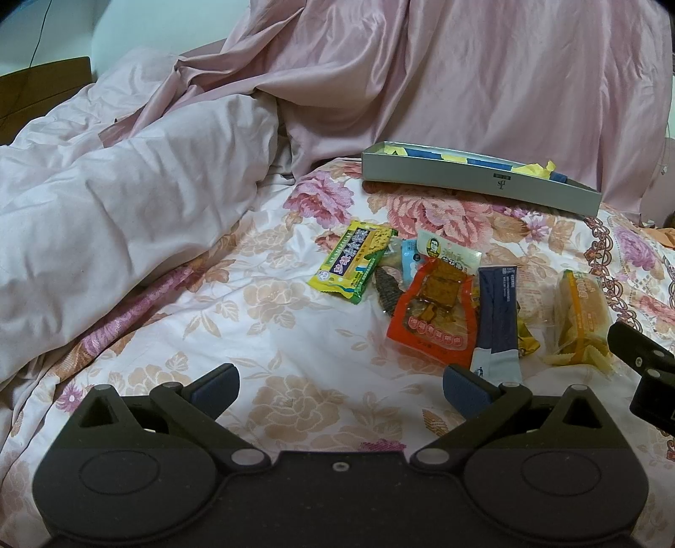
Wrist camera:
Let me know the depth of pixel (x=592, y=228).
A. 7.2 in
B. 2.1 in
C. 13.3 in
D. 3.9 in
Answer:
C
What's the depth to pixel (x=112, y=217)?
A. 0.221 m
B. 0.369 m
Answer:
A
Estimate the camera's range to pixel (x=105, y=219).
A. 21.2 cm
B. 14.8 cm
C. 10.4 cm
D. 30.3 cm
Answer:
A
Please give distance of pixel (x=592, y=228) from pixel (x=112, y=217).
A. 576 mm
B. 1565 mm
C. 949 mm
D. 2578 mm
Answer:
A
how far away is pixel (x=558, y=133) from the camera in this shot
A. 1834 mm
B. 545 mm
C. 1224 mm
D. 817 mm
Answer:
B
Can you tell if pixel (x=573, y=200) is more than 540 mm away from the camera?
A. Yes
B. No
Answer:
B
